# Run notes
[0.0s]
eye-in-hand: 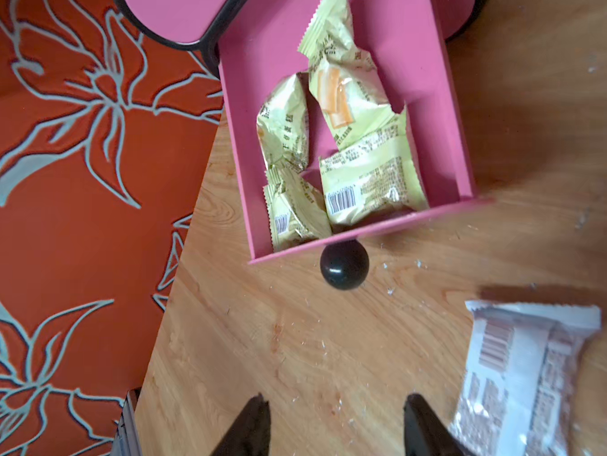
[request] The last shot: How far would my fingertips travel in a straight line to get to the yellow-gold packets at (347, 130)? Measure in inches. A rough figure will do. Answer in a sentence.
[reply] Measured from the fingertips, the yellow-gold packets at (347, 130) are 6 inches away.
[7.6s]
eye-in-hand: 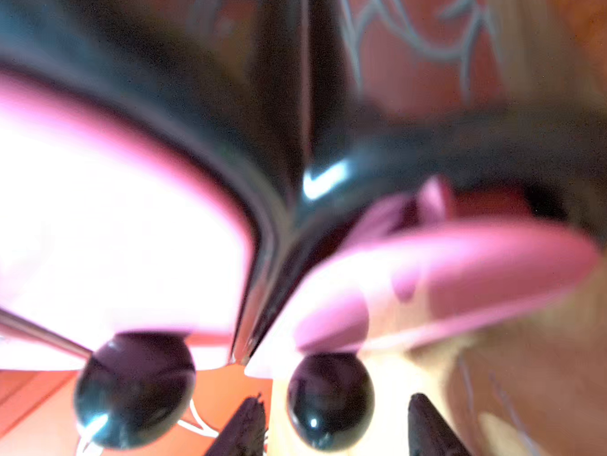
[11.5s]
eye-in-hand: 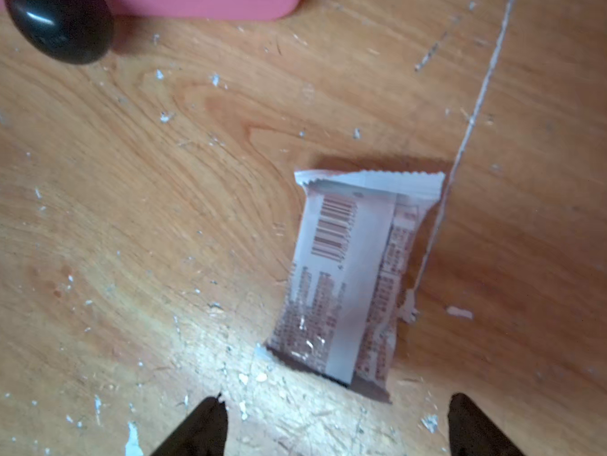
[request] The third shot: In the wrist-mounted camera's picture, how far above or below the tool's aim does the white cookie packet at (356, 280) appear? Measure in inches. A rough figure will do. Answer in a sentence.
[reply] In the gripper frame, the vertical correction needed to align with the white cookie packet at (356, 280) is 1 inch up.
